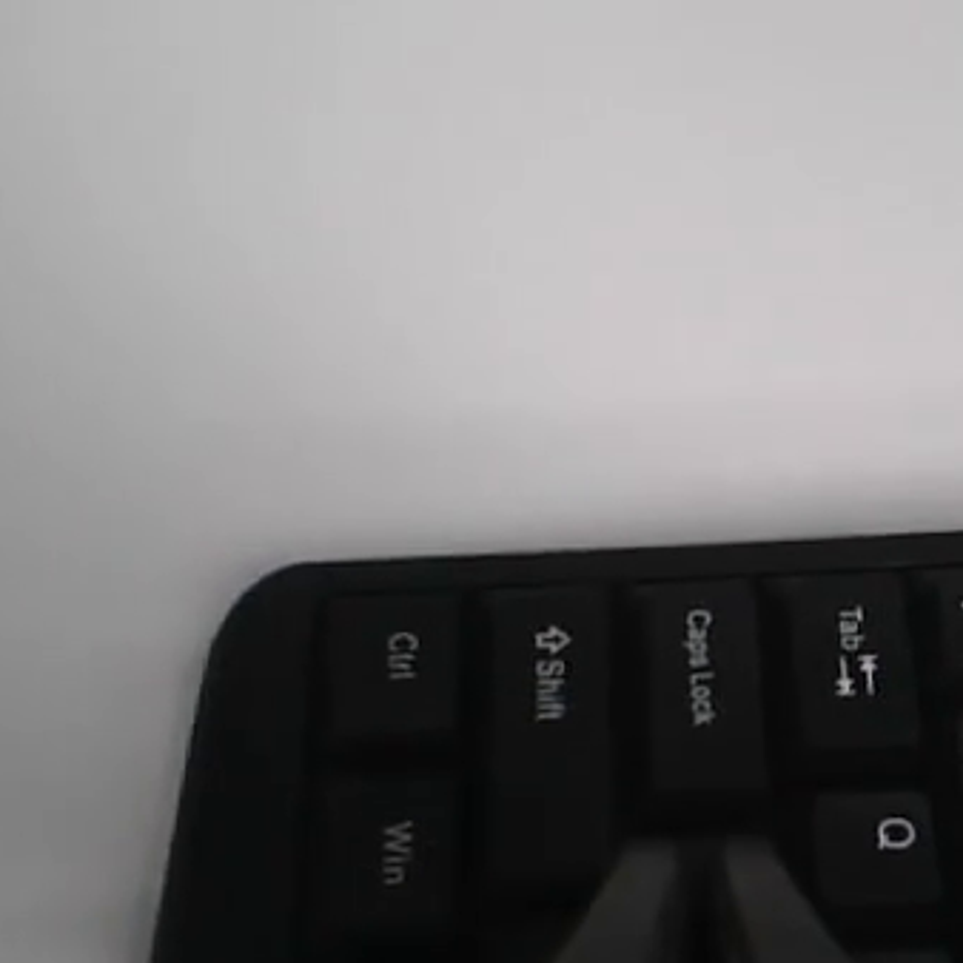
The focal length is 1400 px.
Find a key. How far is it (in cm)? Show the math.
Location: (702, 685)
Endpoints: (694, 585), (710, 798)
Apparent span = sqrt((710 - 694)^2 + (798 - 585)^2) = 214 px
Physical span ≈ 2.8 cm
Distance from the camera = focal length * physical span / apparent span = 1400 * 2.8 / 214 = 18.3 cm
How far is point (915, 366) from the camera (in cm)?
21.8
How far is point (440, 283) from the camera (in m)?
0.219
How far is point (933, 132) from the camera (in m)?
0.236
